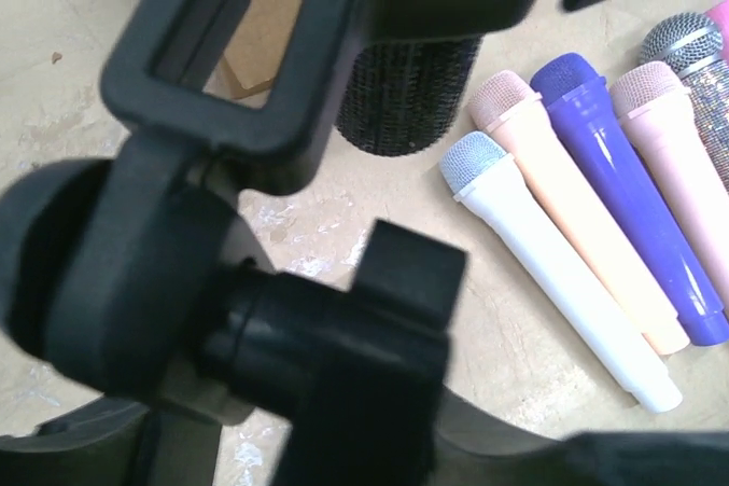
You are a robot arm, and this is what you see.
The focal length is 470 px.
The sideways correction needed to align the end effector with the peach microphone at (650, 96) is 247 mm to the right.
Along the gripper's pointing direction, the silver glitter microphone at (683, 42) lies ahead of the fingertips by 265 mm.
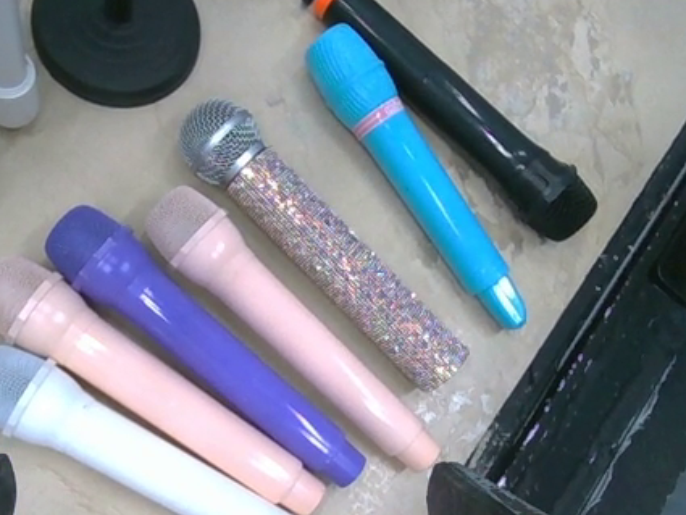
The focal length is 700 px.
The sideways correction needed to align the end effector with the peach microphone at (196, 236) is 27 mm to the left.
Along the gripper's pointing direction, the peach microphone at (196, 236) lies ahead of the fingertips by 243 mm.
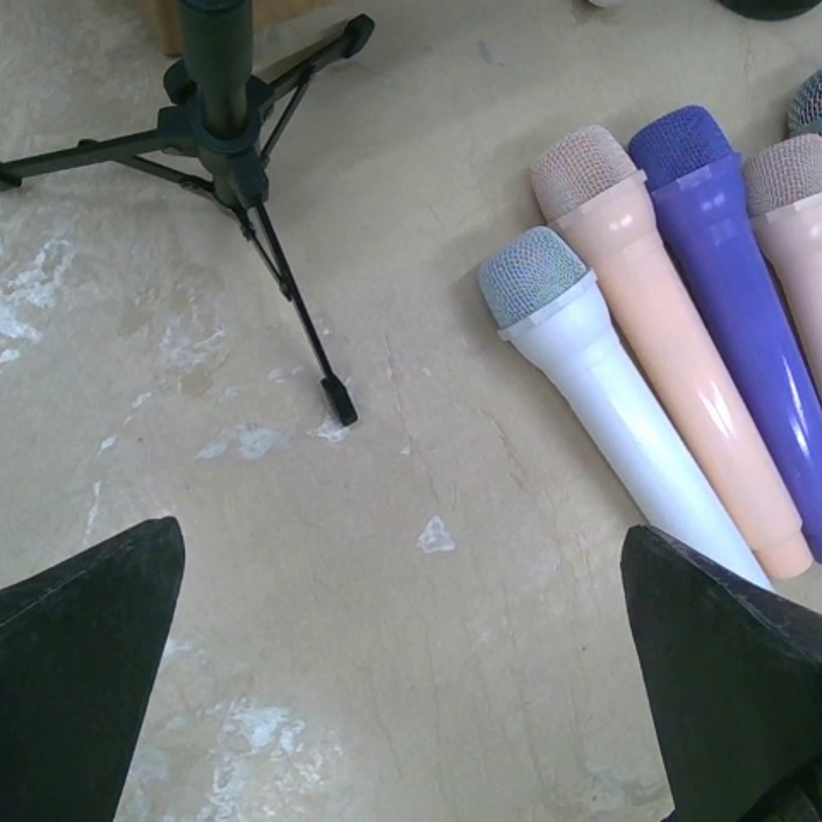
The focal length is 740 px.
The sideways correction needed to align the end effector with the white microphone at (536, 281) is 49 mm to the right.
Along the gripper's pointing direction, the purple microphone at (687, 158) lies ahead of the fingertips by 224 mm.
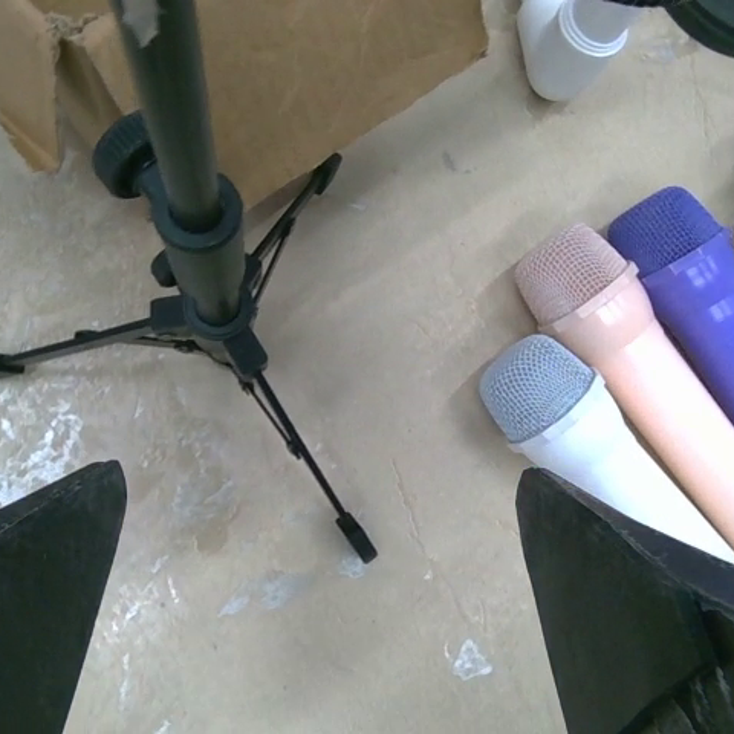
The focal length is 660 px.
The sideways correction needed to align the end effector with the white microphone at (545, 393) is 85 mm to the right.
Along the gripper's pointing direction, the purple microphone at (665, 233) lies ahead of the fingertips by 157 mm.
